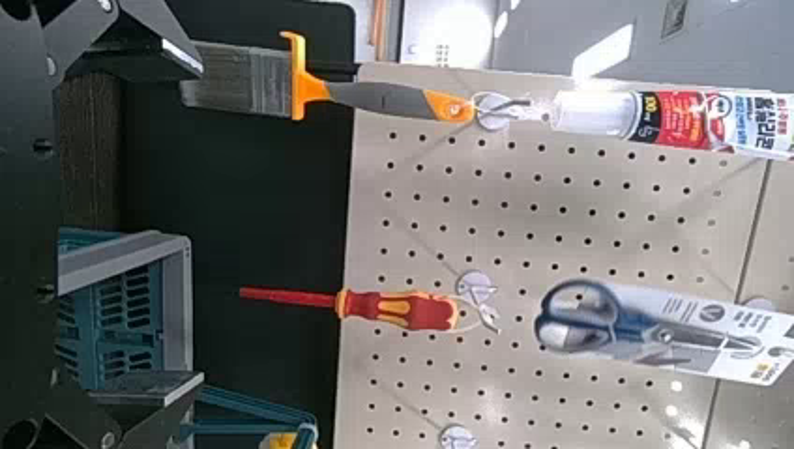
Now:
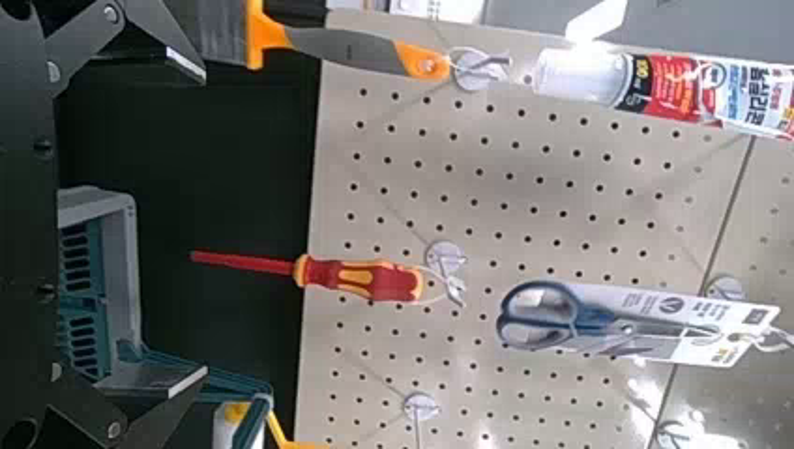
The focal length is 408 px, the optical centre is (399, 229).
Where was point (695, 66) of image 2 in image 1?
[701, 99]
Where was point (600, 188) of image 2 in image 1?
[622, 214]
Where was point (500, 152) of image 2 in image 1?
[524, 185]
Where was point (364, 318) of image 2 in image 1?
[399, 350]
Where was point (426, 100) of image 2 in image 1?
[451, 140]
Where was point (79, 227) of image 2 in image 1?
[142, 268]
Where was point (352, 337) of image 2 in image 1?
[388, 369]
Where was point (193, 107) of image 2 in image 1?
[237, 156]
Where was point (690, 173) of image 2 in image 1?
[710, 196]
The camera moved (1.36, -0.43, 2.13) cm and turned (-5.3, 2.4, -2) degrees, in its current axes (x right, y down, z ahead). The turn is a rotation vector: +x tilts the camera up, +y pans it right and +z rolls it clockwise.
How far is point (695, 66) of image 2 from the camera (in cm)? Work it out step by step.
Same point in image 1: (701, 99)
Lens distortion: small
Corrected for the turn = (701, 99) rotated by (5.3, -2.4, 2) degrees = (690, 71)
Parallax in x = 690 - 695 = -5 px, too small to triangulate
Depth: about 26.0 cm
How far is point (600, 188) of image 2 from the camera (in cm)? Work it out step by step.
Same point in image 1: (622, 214)
Lens distortion: small
Corrected for the turn = (622, 214) rotated by (5.3, -2.4, 2) degrees = (603, 184)
Parallax in y = 184 - 188 = -4 px, too small to triangulate
Depth: about 38.1 cm
